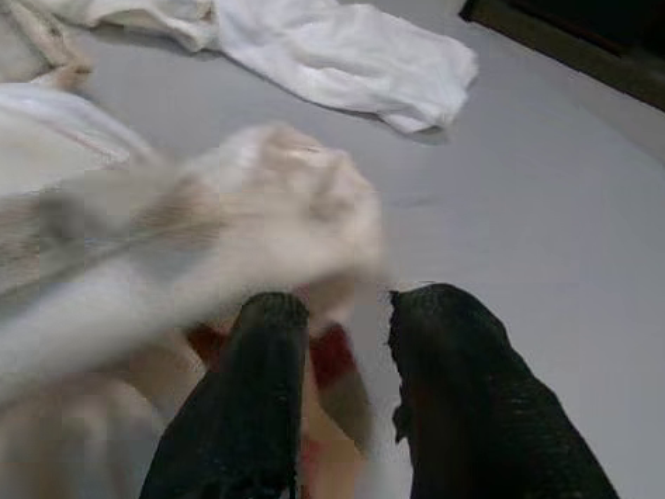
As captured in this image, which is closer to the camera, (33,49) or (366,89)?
(33,49)

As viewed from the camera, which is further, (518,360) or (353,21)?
(353,21)

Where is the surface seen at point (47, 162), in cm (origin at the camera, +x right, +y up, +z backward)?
(-6.3, 1.9, -12.4)

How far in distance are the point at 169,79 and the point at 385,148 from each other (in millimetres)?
142

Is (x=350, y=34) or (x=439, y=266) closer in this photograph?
(x=439, y=266)

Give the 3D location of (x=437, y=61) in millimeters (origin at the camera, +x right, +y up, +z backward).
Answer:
(83, 149, -455)

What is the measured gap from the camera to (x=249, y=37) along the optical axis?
1.245ft

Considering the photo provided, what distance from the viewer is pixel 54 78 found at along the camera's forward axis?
17.1cm

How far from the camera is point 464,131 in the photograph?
1.417ft

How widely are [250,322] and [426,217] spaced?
254 millimetres

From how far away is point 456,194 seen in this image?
36.1 centimetres

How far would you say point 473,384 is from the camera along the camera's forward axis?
7.2 cm

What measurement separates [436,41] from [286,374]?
1.468ft

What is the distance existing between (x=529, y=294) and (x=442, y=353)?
0.806 ft

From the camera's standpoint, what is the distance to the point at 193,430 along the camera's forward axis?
0.216 ft

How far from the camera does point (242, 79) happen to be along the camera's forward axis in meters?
0.373

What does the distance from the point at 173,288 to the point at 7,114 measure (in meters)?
0.069

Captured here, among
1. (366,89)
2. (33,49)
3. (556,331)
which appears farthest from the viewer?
(366,89)

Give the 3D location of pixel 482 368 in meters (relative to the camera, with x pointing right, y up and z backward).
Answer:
(0.019, -0.015, -0.074)

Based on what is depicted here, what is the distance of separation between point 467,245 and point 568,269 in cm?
6.7

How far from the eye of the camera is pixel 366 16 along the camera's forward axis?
0.435m

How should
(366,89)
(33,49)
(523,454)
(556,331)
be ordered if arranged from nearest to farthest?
(523,454), (33,49), (556,331), (366,89)

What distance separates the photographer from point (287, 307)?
94 millimetres
